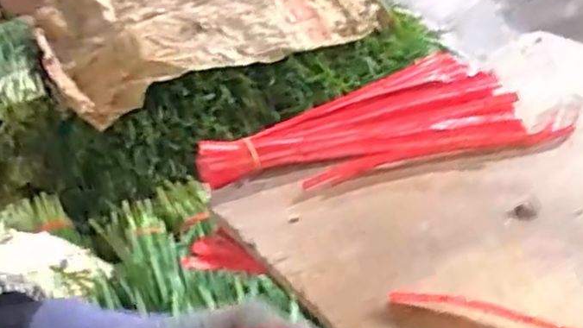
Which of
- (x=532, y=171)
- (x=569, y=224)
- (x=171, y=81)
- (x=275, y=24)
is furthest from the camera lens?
(x=275, y=24)

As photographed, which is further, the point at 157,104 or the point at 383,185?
the point at 157,104

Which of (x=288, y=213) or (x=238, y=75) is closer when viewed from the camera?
(x=288, y=213)

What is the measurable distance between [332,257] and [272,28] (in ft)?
2.721

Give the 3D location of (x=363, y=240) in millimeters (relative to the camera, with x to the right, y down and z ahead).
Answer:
(65, 69, 618)

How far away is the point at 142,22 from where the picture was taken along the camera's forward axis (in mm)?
1324

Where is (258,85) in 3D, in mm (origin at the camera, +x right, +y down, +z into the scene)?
(-61, -149, 1310)

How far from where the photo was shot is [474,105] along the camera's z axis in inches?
27.89

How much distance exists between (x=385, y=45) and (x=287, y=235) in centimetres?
92.4

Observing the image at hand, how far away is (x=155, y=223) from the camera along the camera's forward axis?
3.880 ft

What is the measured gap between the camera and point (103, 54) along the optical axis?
4.155ft

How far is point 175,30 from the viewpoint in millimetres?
1290

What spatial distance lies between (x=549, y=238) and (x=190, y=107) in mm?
794

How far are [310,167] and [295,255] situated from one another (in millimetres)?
121

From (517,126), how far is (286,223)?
10.27 inches

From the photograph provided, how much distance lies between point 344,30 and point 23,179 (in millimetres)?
676

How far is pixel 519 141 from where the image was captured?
681mm

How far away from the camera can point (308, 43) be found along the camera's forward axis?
1.358 metres

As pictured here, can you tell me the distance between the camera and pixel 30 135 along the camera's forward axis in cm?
126.5

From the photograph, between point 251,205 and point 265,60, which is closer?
point 251,205

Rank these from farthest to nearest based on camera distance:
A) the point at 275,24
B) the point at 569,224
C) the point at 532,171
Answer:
1. the point at 275,24
2. the point at 532,171
3. the point at 569,224

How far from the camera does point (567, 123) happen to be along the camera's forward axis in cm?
69.2

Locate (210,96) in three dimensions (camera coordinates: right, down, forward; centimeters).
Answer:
(-14.5, -12.3, 125.2)
